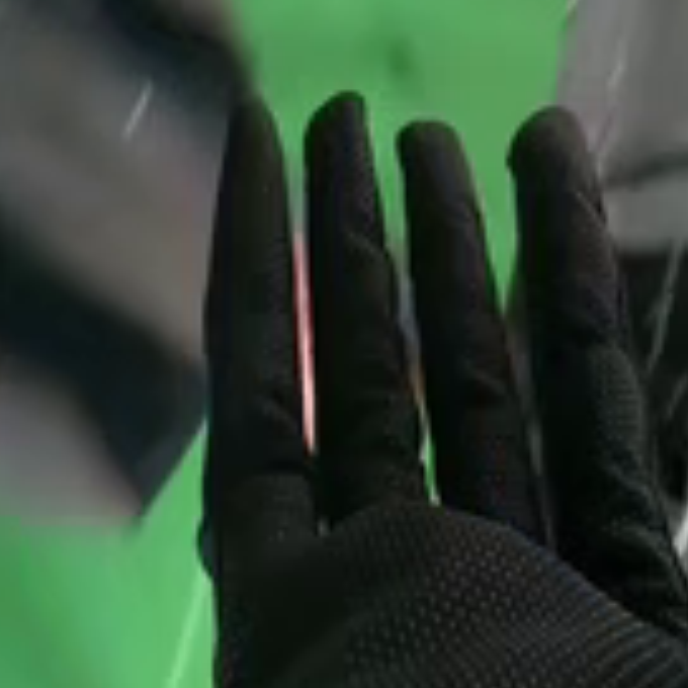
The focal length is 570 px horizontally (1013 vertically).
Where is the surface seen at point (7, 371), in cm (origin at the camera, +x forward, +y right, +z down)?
(73.6, -38.8, 1.6)

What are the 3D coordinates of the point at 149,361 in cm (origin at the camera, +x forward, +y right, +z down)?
(81.3, -25.5, 1.1)

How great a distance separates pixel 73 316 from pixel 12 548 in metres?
0.598

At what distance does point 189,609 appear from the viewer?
130.5 cm

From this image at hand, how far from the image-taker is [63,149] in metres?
0.731

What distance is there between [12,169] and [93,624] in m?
0.700

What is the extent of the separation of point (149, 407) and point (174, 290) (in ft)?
0.311

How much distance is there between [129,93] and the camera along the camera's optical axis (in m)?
0.758

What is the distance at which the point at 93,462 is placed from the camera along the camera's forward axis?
80.0 centimetres

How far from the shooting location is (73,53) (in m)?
0.723

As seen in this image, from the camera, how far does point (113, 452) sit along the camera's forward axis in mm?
811

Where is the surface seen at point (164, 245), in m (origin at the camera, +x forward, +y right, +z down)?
(0.798, -0.233, -0.075)

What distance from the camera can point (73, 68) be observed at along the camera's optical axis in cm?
72.4

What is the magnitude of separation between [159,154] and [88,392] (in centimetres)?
19.0

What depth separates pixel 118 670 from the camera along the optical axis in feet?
4.145

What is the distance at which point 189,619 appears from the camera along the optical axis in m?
1.306
